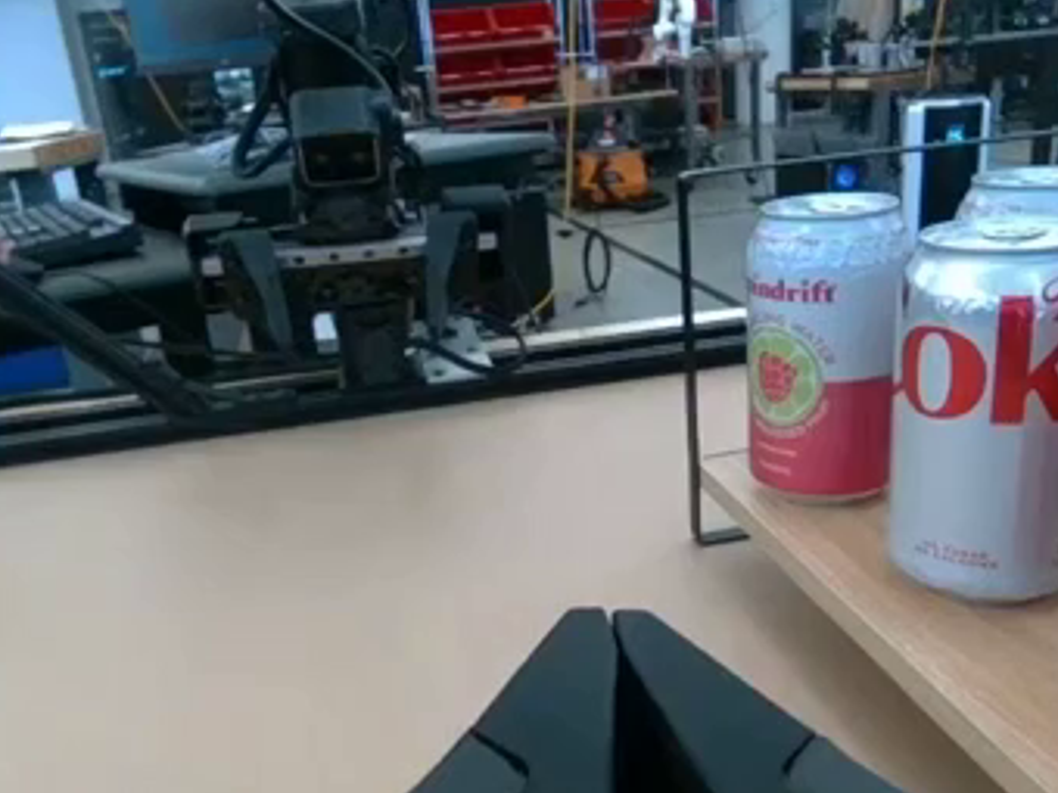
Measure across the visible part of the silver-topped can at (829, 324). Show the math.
Actual size ~ 12.5 cm
Edges: (829, 194), (829, 499)
Size in pixels = 499 - 194 = 305 px
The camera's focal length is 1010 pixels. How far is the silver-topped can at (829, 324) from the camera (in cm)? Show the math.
Distance = focal length * actual size / size in pixels = 1010 * 12.5 / 305 = 41.4 cm
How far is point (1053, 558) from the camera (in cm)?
33.5
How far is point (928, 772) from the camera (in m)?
0.337
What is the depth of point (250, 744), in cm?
38.5
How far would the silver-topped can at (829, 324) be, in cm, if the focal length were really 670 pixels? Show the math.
Distance = focal length * actual size / size in pixels = 670 * 12.5 / 305 = 27.5 cm
